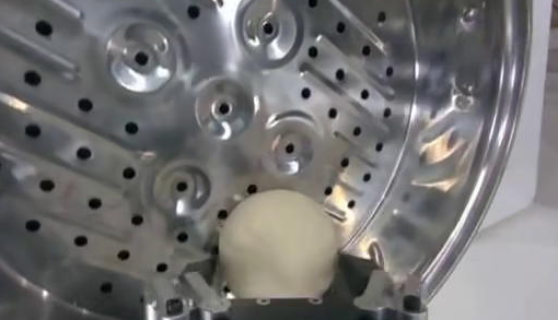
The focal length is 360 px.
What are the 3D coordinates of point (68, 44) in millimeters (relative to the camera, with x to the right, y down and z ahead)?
(-99, -54, 168)

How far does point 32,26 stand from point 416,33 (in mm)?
220

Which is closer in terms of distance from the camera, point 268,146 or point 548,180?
point 268,146

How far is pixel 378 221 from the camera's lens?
25.9 cm

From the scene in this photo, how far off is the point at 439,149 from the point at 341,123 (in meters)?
0.07

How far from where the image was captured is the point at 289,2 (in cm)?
21.1

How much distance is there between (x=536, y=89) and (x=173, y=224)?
1.940 ft

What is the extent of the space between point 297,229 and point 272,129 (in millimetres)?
63

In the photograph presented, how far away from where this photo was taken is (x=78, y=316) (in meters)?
0.21

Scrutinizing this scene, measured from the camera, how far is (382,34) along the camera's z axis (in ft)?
0.80

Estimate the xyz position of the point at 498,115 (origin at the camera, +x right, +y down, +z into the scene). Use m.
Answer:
(0.125, -0.025, 0.211)

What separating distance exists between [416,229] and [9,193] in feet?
0.77

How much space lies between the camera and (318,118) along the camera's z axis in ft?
0.78

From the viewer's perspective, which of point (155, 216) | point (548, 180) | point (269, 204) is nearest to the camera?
point (155, 216)

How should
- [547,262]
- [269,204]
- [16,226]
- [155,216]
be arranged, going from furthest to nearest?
1. [547,262]
2. [269,204]
3. [155,216]
4. [16,226]

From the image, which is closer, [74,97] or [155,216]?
[74,97]

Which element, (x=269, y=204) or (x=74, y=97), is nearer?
(x=74, y=97)

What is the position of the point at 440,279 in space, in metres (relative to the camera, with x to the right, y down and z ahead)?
(0.108, 0.080, 0.241)

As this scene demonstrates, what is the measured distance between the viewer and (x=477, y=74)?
0.22m

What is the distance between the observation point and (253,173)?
0.738ft

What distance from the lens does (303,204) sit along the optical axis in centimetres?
23.0

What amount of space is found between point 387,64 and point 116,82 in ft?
0.57

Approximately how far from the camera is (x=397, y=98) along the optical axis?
0.846 feet
